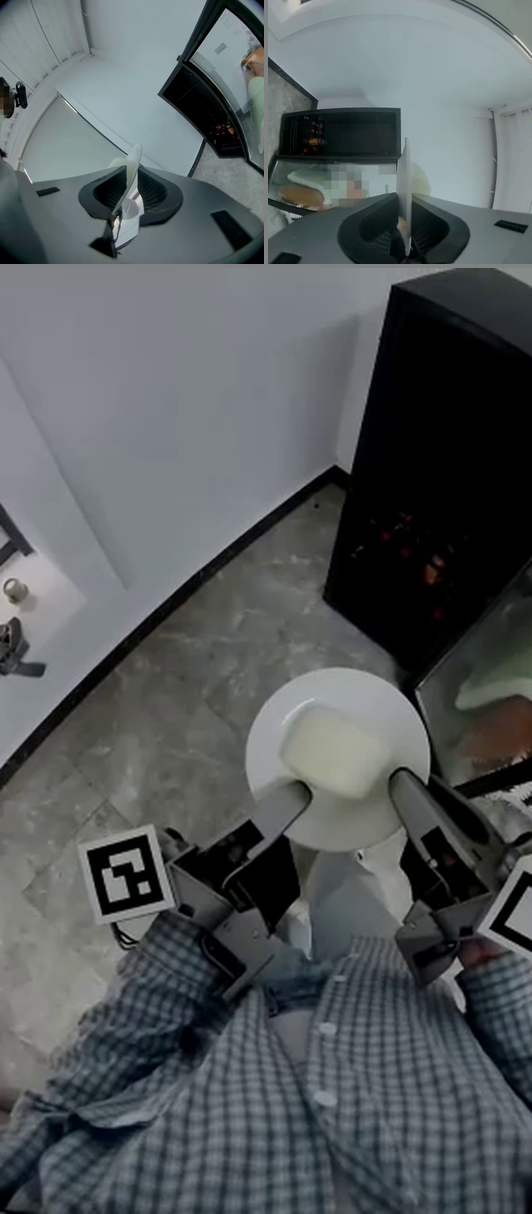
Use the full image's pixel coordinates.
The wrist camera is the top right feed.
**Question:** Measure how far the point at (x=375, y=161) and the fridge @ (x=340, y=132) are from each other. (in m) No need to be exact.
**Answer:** approx 0.55 m

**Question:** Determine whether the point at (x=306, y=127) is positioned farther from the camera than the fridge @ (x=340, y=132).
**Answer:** No

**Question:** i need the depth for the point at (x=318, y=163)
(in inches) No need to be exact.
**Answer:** 22 in or so.

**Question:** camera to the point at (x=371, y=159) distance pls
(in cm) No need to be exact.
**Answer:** I'd estimate 59 cm.

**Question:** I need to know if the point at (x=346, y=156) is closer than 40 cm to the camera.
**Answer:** No

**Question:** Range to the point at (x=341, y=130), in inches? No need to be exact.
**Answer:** Estimated at 36 in.

